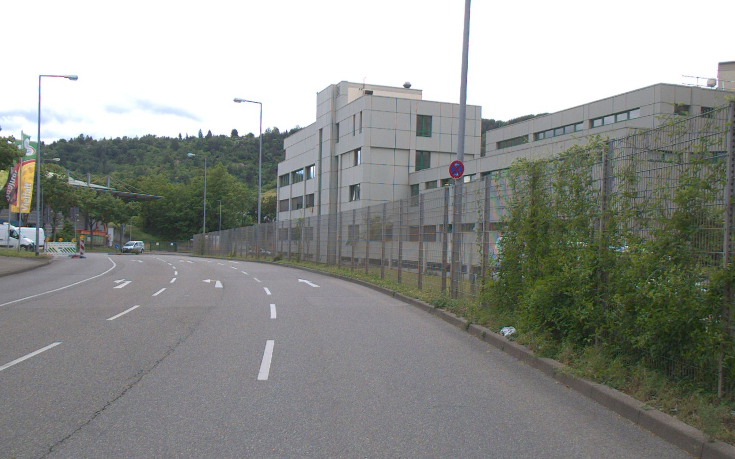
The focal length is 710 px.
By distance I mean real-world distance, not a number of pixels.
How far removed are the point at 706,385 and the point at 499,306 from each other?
625 cm

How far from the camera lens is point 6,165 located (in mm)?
32534

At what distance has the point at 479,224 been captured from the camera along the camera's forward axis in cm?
1422

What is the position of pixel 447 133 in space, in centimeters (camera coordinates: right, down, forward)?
(844, -968, 7548)

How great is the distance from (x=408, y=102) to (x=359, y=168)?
8.24m

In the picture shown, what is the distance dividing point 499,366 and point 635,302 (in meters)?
1.86

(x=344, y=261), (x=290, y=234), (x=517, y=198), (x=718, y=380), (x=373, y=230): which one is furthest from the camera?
(x=290, y=234)

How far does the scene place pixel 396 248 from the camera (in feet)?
73.3

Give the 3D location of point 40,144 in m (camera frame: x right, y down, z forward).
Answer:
(-21.02, -5.24, 45.57)

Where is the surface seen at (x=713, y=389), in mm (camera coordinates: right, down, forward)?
(3012, 1324, 6258)

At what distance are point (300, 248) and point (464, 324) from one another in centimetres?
2904

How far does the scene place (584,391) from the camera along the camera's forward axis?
7387 millimetres

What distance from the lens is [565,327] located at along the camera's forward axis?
9.32m

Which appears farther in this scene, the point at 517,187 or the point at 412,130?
the point at 412,130

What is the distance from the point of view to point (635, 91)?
49829mm

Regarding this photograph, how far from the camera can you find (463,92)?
53.8 feet

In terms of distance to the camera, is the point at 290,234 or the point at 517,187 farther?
the point at 290,234

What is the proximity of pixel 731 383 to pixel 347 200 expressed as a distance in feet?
235

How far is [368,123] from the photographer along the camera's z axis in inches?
2851

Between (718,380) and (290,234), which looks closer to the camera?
(718,380)

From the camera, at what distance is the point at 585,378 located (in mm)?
7584

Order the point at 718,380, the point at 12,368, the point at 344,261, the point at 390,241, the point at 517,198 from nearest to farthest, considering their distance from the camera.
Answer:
the point at 718,380 < the point at 12,368 < the point at 517,198 < the point at 390,241 < the point at 344,261

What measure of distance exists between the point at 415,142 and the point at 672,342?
6803 cm
